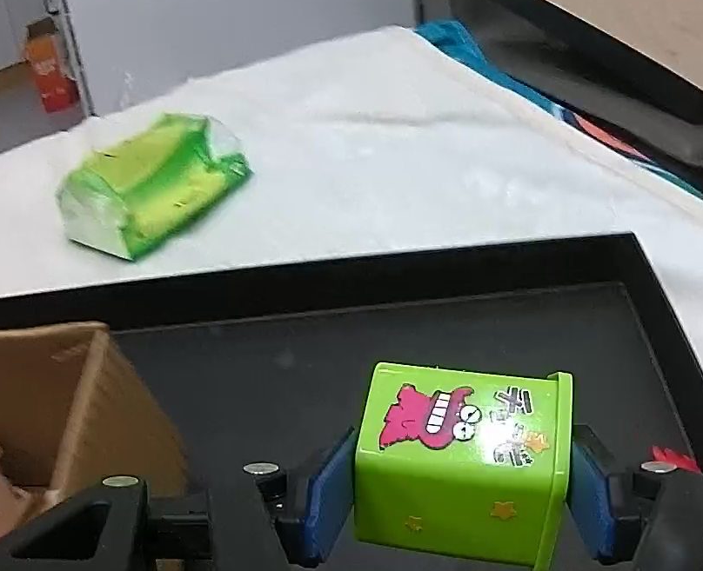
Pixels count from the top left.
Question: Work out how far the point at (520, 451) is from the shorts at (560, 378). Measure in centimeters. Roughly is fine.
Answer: no shorts in this image

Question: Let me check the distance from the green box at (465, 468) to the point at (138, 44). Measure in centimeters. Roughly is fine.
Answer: 149 centimetres

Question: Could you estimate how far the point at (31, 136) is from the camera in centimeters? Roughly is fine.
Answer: 176 centimetres

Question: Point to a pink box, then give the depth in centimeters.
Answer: no pink box visible

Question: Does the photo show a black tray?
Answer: yep

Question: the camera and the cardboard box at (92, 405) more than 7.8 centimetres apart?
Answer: yep

